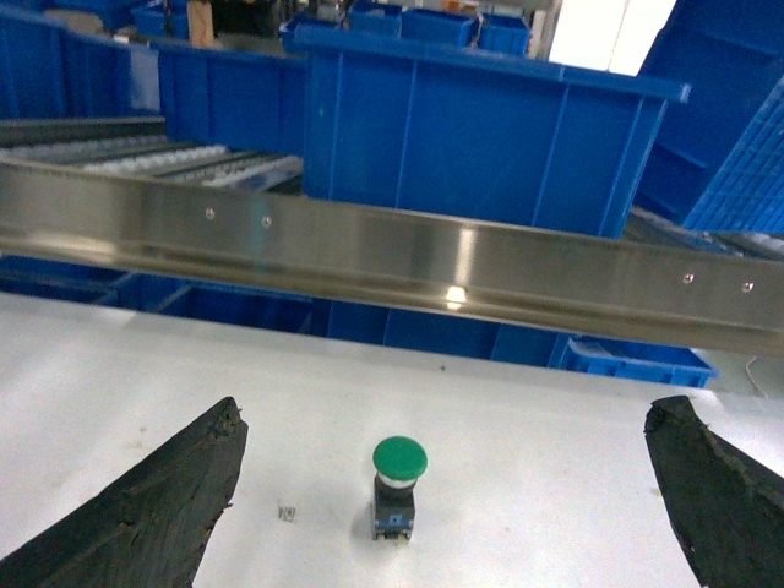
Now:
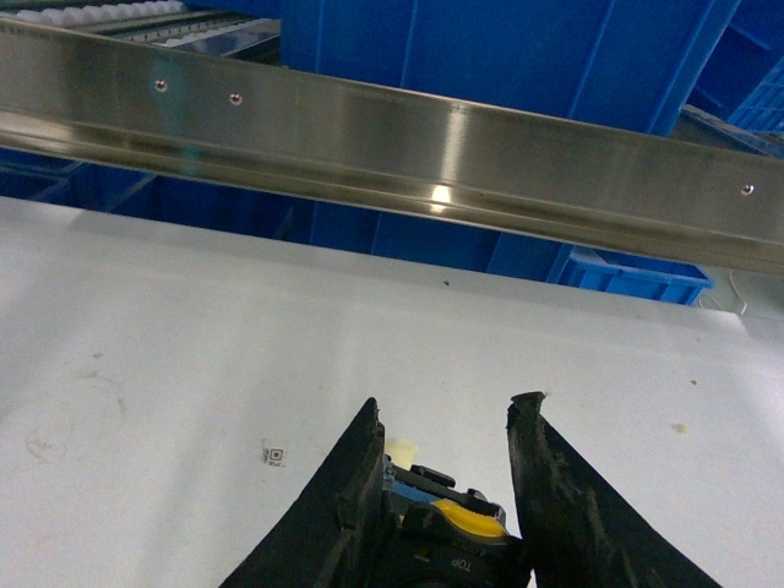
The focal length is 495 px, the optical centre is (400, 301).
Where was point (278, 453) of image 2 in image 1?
[291, 511]
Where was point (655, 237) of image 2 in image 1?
[620, 320]
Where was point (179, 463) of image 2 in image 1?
hidden
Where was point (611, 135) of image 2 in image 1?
[566, 239]
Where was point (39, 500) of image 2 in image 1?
hidden
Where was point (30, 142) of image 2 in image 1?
[104, 259]
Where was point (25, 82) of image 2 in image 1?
[108, 215]
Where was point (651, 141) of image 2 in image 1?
[599, 242]
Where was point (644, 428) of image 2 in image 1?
[625, 493]
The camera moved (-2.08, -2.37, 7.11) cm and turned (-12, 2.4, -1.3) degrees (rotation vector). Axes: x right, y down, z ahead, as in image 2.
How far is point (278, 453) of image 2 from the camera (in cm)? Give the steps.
Match in image 1: (291, 511)
Lens distortion: small
Without the rotation = (291, 511) rotated by (12, -2.4, 1.3) degrees = (273, 396)
Disparity in y = 396 − 453 = -57 px
Pixels from centre = 396 − 301 = 95 px
Depth = (focal length × move down − pixels from centre × move ahead) / disparity = (495 × (-2.37) − 95 × 7.11) / (-57) = (-1173.15 − 675.45) / (-57) = -1848.6 / (-57) = 32.4 cm
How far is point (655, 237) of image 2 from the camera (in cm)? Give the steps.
Match in image 1: (620, 320)
Lens distortion: small
Without the rotation = (620, 320) rotated by (12, -2.4, 1.3) degrees = (599, 221)
Disparity in x = 599 − 655 = -56 px
Pixels from centre = 599 − 400 = 199 px
Depth = (focal length × move right − pixels from centre × move ahead) / disparity = (495 × (-2.08) − 199 × 7.11) / (-56) = (-1029.6 − 1414.89) / (-56) = -2444.49 / (-56) = 43.7 cm
